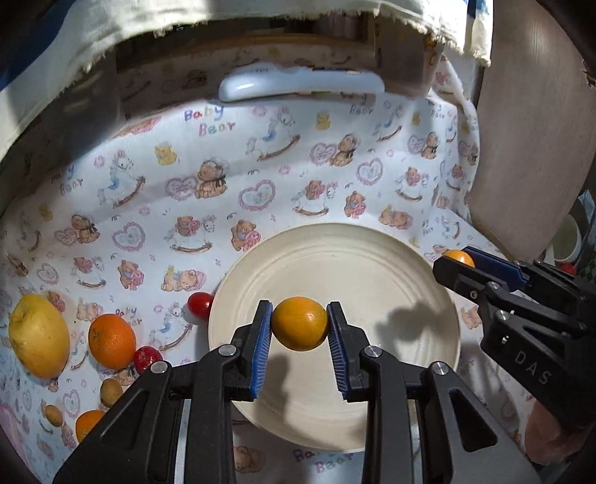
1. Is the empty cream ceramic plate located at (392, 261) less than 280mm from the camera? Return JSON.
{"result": true}
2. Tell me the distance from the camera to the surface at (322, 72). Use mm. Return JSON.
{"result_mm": 140}
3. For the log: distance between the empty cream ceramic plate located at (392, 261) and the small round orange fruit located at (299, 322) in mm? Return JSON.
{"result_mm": 142}
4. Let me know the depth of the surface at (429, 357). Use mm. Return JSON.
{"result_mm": 146}
